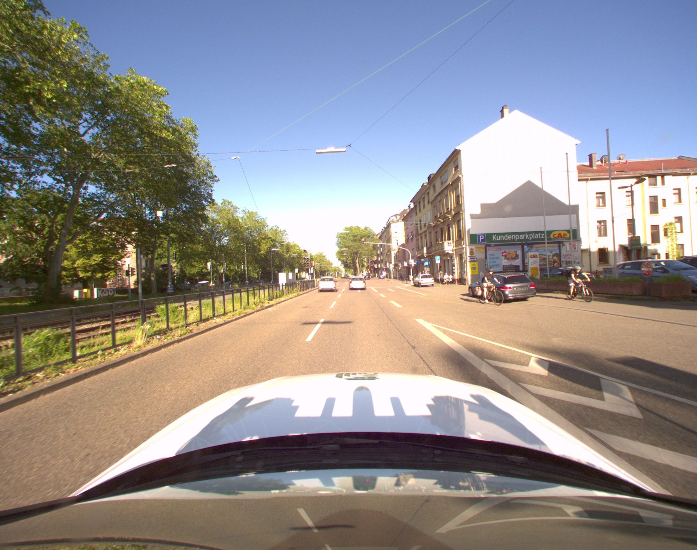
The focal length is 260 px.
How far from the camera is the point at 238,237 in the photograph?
5943 centimetres

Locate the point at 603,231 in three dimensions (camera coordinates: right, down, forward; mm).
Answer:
(30869, -5153, 32177)

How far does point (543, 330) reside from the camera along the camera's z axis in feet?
22.3

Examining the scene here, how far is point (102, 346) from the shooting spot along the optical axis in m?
5.58

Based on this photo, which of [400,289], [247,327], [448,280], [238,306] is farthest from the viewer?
[448,280]

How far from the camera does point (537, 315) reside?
916 cm

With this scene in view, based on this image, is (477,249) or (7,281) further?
(7,281)

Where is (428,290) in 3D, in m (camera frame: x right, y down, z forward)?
(6.90, 1.57, 24.03)

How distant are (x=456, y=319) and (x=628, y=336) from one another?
13.0ft

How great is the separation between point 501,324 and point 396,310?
4.01 m

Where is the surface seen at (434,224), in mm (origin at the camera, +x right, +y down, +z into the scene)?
(11273, -6728, 36086)

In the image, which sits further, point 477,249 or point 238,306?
point 477,249

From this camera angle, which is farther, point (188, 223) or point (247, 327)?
point (188, 223)

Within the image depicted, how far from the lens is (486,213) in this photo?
26.5 metres

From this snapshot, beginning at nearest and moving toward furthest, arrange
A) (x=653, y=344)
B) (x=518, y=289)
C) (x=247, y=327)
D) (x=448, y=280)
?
(x=653, y=344) → (x=247, y=327) → (x=518, y=289) → (x=448, y=280)

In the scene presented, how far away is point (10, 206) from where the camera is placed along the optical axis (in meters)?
21.2

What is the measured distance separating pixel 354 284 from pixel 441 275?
1383 centimetres

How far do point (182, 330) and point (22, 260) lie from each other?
57771 millimetres

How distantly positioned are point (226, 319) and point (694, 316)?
1466cm

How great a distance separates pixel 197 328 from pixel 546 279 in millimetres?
18821

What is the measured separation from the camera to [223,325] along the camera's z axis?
26.9ft

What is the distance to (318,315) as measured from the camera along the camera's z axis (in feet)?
32.9

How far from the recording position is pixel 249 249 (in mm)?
64792
